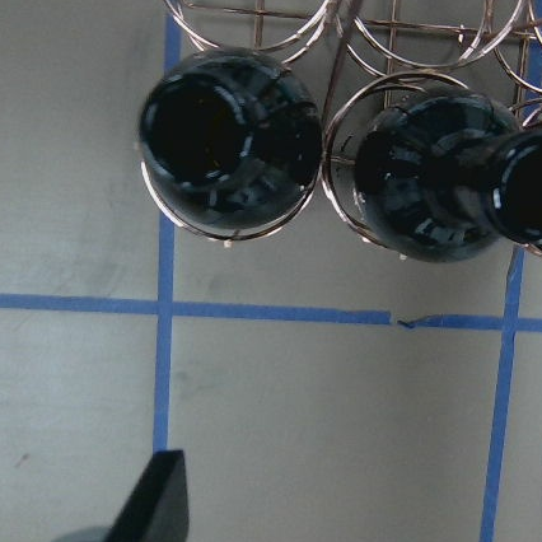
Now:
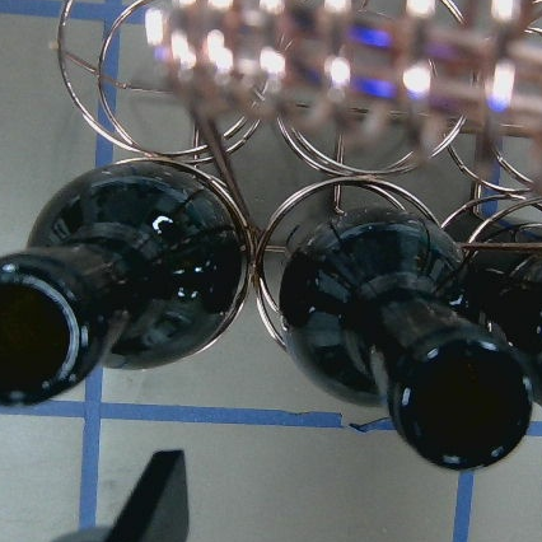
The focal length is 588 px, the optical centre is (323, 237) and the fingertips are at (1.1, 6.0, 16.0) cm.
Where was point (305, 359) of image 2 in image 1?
[382, 222]
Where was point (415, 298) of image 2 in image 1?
[485, 140]
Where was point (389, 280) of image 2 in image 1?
[459, 136]
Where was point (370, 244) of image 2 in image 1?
[436, 115]
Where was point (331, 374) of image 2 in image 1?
[406, 233]
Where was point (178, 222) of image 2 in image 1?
[271, 97]
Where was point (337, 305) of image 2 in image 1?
[412, 168]
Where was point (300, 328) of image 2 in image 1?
[377, 195]
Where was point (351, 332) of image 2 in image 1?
[428, 189]
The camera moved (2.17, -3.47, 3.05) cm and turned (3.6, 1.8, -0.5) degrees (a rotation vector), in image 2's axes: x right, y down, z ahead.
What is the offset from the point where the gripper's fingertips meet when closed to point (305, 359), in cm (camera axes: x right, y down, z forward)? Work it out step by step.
Match in image 1: (382, 222)
Lens distortion: small
Without the rotation = (382, 222) rotated by (-3.6, -1.8, 0.5) degrees = (363, 259)
Parallax in y = 259 − 359 = -100 px
Pixels from centre = 259 − 237 = 22 px
Depth = (focal length × move down − pixels from centre × move ahead) / parallax = (588 × (-3.47) − 22 × 3.05) / (-100) = (-2040.36 − 67.1) / (-100) = -2107.46 / (-100) = 21.1 cm
Right of the camera = (x − centre x) × depth / focal length = (305 − 323) × 21.1 / 588 = -0.6 cm
Down from the camera = (y − centre y) × depth / focal length = (359 − 237) × 21.1 / 588 = 4.4 cm
Offset = (right, down, depth) − fingertips = (-0.6, 4.4, 21.1) − (1.1, 6.0, 16.0) = (-1.7, -1.6, 5.1) cm
Between the fingers? no
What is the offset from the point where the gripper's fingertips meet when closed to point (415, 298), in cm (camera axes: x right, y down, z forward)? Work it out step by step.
Match in image 1: (485, 140)
Lens distortion: small
Without the rotation = (485, 140) rotated by (-3.6, -1.8, 0.5) degrees = (465, 180)
Parallax in y = 180 − 298 = -118 px
Pixels from centre = 180 − 237 = -57 px
Depth = (focal length × move down − pixels from centre × move ahead) / parallax = (588 × (-3.47) − (-57) × 3.05) / (-118) = (-2040.36 − (-173.85)) / (-118) = -1866.51 / (-118) = 15.8 cm
Right of the camera = (x − centre x) × depth / focal length = (415 − 323) × 15.8 / 588 = 2.5 cm
Down from the camera = (y − centre y) × depth / focal length = (298 − 237) × 15.8 / 588 = 1.6 cm
Offset = (right, down, depth) − fingertips = (2.5, 1.6, 15.8) − (1.1, 6.0, 16.0) = (1.4, -4.4, -0.2) cm
Between the fingers? no
